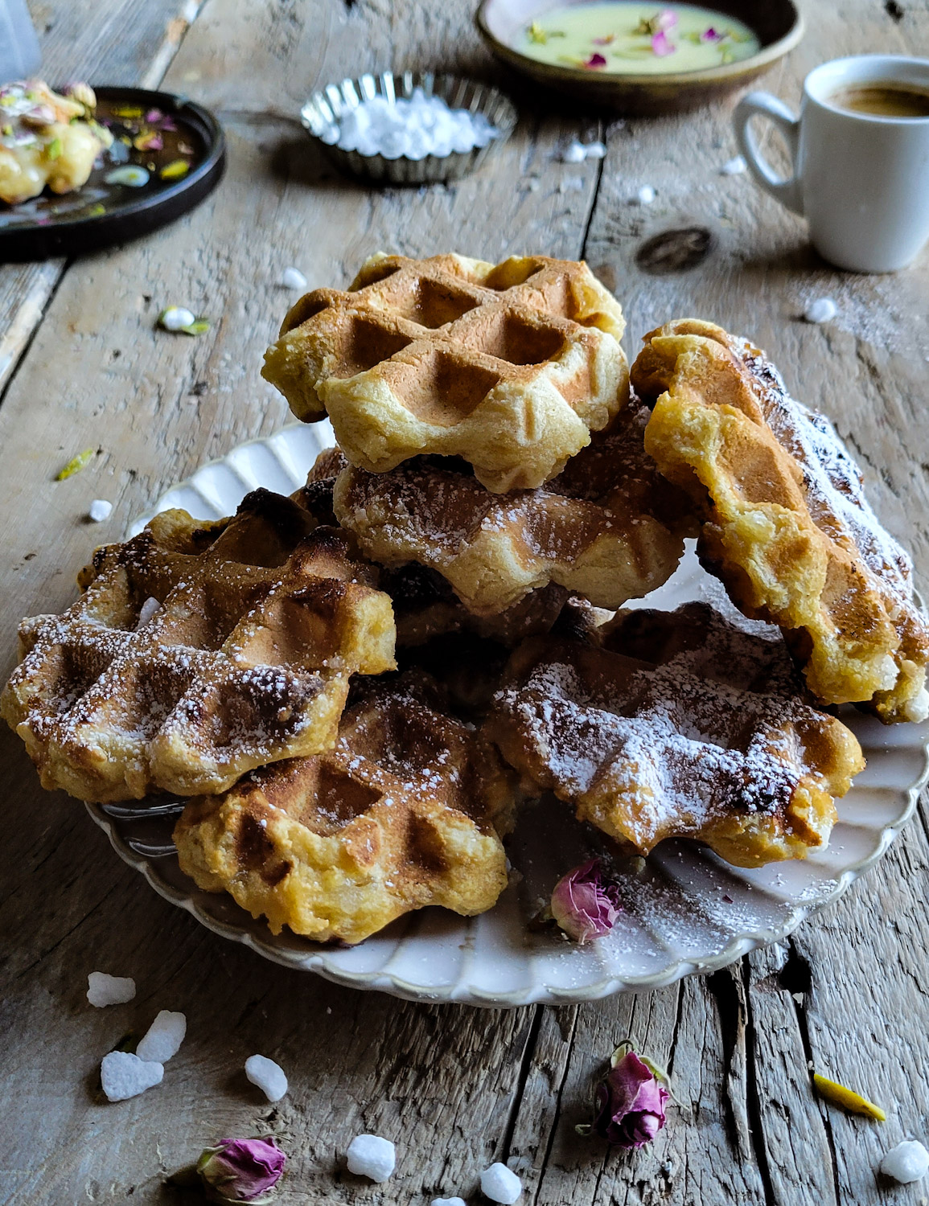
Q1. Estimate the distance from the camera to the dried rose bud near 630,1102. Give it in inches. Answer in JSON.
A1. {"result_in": 15.1}

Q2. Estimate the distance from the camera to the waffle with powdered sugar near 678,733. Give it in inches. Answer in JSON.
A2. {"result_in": 15.9}

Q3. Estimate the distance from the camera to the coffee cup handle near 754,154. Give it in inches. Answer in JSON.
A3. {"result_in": 25.4}

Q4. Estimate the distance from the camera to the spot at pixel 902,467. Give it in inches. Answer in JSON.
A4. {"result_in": 21.6}

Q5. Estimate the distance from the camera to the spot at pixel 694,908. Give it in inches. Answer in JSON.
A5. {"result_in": 15.5}

